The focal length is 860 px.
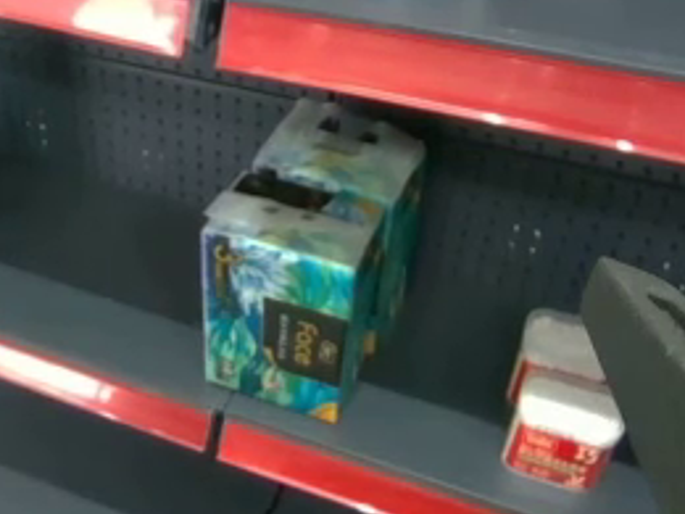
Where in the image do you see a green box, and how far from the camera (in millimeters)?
[306,270], 684 millimeters

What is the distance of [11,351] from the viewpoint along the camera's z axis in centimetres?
81.2

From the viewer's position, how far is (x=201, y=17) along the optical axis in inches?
21.16

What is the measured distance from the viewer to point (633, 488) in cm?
77.5

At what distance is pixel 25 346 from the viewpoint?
815 mm

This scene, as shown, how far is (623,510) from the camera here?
29.82 inches

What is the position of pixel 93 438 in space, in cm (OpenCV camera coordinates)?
(-36.0, 26.2, 117.1)

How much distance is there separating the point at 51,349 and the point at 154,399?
124 mm

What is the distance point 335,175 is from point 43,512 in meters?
0.65

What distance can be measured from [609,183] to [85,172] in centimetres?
58.8

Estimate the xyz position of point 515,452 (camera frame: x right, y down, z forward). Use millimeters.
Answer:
(144, 170, 762)

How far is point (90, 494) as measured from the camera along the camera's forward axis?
110.4cm

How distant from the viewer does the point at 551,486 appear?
766mm

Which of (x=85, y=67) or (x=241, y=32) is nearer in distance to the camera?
(x=241, y=32)

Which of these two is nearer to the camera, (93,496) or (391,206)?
(391,206)

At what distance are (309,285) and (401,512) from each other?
0.22m

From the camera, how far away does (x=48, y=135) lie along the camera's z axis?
3.309ft
